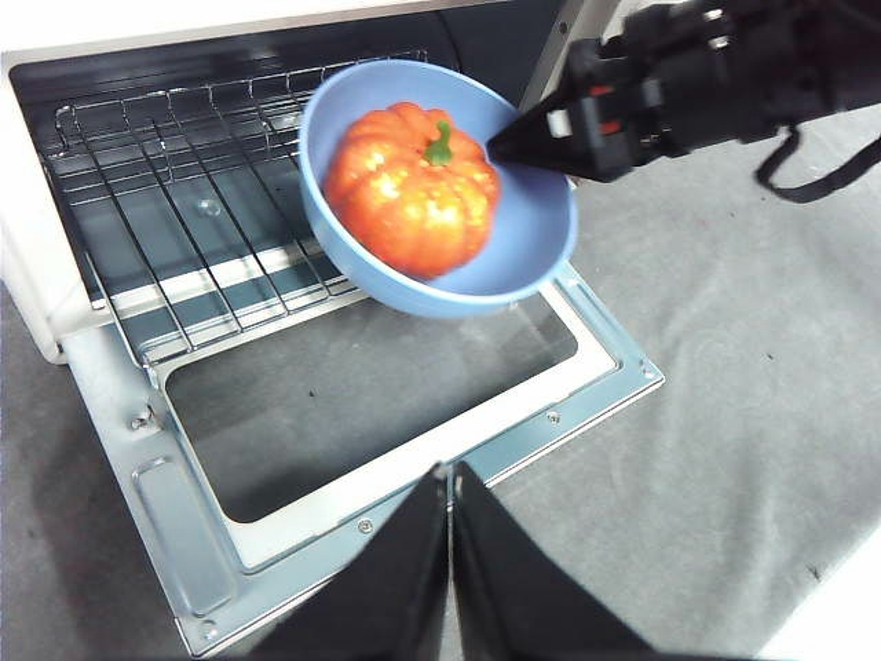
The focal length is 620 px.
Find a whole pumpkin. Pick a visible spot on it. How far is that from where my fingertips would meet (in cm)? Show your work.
Where the fingertips would meet: at (450, 457), depth ≈ 13.3 cm
Whole pumpkin: at (410, 187), depth ≈ 30.0 cm
Forward = object depth - fingertip depth = 30.0 - 13.3 = 16.7 cm
Right of the fingertips ≈ -1.9 cm
Down from the fingertips ≈ -9.6 cm
Straight-line distance = √(forward² + right² + down²) = √(16.7² + (-1.9)² + (-9.6)²) = 19.4 cm
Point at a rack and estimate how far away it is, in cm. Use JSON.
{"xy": [179, 179], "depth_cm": 39.3}
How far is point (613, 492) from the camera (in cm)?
38.5
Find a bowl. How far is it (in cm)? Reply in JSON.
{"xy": [530, 255], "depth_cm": 33.8}
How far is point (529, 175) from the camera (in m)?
0.36
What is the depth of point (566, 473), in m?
0.38
